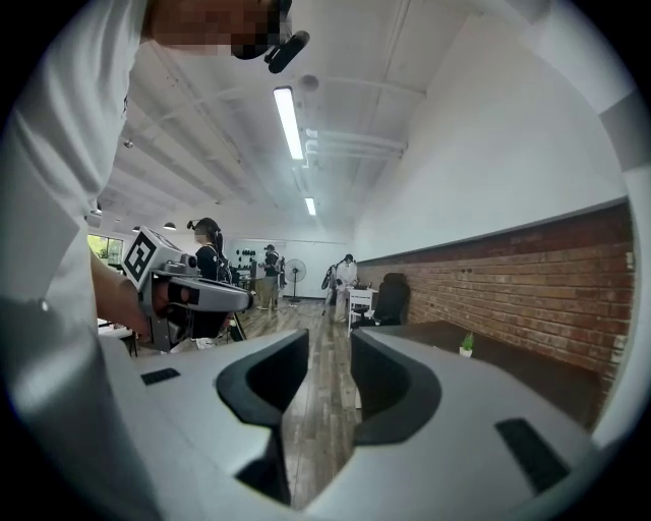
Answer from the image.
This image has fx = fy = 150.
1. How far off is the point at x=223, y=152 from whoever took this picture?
about 2.75 meters
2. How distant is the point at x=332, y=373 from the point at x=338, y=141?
about 2.88 meters
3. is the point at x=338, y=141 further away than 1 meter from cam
yep
